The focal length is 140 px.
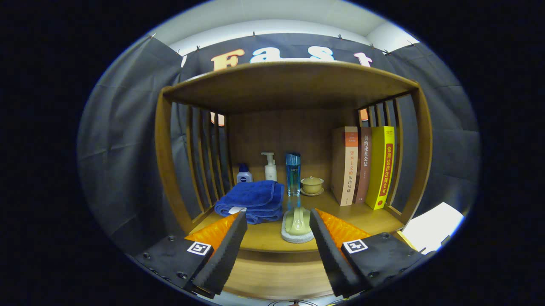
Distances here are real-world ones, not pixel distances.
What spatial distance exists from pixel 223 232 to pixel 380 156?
413mm

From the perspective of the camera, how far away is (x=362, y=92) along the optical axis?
0.295 meters

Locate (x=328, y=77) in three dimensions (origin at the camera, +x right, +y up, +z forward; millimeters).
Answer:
(112, 201, 239)

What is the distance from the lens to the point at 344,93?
1.072 ft

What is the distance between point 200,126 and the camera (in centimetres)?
36.2

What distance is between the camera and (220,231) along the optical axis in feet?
0.317

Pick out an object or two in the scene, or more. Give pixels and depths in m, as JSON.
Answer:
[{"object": "small blue bottle", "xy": [244, 174], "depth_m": 0.548}, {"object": "countertop", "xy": [264, 240], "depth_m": 0.266}, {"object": "folded blue towel", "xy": [252, 199], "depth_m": 0.370}, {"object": "white pump bottle", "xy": [270, 167], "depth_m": 0.541}, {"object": "top shelf", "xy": [290, 83], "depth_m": 0.279}, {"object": "lidded tea bowl", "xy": [311, 185], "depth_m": 0.484}]

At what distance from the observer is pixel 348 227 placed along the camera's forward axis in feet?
0.306

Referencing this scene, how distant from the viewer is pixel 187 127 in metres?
0.315

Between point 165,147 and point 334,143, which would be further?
point 334,143

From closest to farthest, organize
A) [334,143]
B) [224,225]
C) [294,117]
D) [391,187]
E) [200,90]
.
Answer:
1. [224,225]
2. [200,90]
3. [391,187]
4. [334,143]
5. [294,117]

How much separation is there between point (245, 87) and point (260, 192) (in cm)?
32.4

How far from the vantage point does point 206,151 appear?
16.24 inches

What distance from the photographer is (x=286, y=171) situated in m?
0.530

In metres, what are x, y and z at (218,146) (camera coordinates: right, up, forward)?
(-0.213, 0.050, 0.480)

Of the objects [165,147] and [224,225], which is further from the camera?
[165,147]

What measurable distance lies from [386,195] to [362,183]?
9.8 cm

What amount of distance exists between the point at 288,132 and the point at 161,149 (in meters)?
0.459
